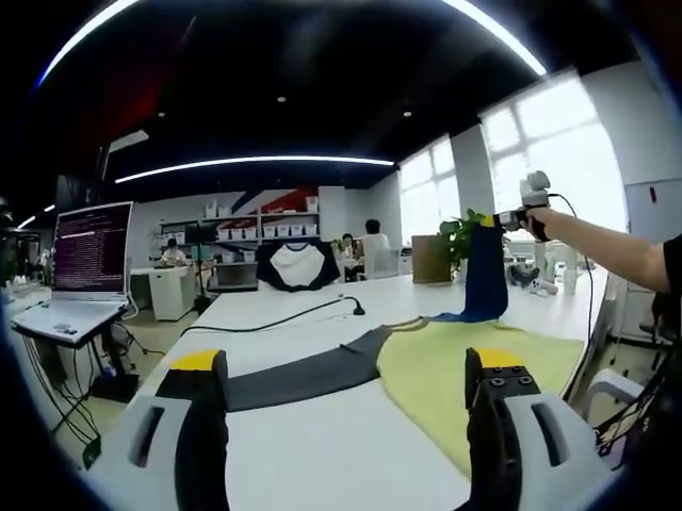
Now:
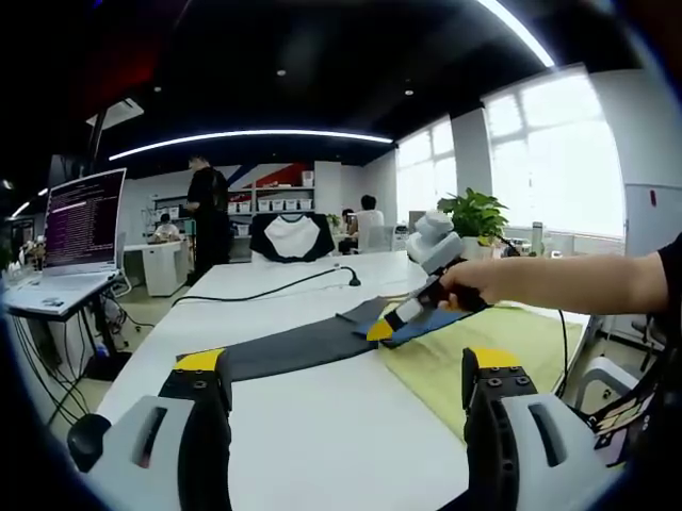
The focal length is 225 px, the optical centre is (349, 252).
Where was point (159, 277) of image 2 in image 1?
[166, 301]
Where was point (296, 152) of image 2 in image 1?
[300, 178]
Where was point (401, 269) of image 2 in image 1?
[406, 295]
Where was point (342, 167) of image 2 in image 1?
[346, 191]
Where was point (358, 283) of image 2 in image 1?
[362, 312]
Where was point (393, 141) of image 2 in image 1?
[395, 163]
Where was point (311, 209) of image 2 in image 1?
[317, 234]
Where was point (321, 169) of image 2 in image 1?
[325, 194]
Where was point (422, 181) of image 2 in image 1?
[425, 202]
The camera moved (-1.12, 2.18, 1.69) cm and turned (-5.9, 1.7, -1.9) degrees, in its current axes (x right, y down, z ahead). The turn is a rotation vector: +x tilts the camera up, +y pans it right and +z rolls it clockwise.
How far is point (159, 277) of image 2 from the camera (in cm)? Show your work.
Same point in image 1: (166, 301)
Lens distortion: too large to triangulate
Estimated depth ≈ 234.1 cm
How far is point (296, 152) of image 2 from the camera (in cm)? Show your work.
Same point in image 1: (300, 178)
Lens distortion: too large to triangulate
Estimated depth ≈ 487.6 cm
